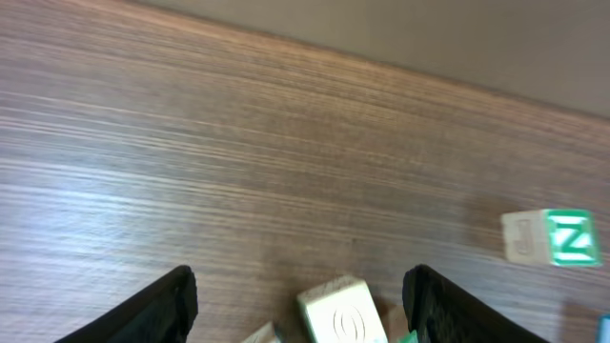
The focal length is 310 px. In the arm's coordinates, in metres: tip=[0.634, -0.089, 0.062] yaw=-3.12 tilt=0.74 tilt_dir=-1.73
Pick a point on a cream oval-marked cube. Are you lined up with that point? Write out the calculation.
Cream oval-marked cube: pixel (340, 312)
Going straight down, the gripper lands at: (282, 272)
Gap right in the picture ≈ 0.022 m
Gap up in the picture ≈ -0.014 m
Picture right, in the arm's axes = (cos(yaw), sin(yaw)) = (cos(-3.12), sin(-3.12)) = (-1.000, -0.022)
Picture up, in the arm's axes = (-sin(yaw), cos(yaw)) = (0.022, -1.000)
Move = gap right × picture right + gap up × picture up = 0.022 × (-1.000, -0.022) + (-0.014) × (0.022, -1.000) = (-0.022, 0.014) m
Goal = tip + move = (0.634, -0.089) + (-0.022, 0.014) = (0.612, -0.075) m
Distance to move = √((-0.022)² + 0.014²) = 0.026 m
Lined up (within 0.02 m)? 0.026 ≥ 0.02, so no
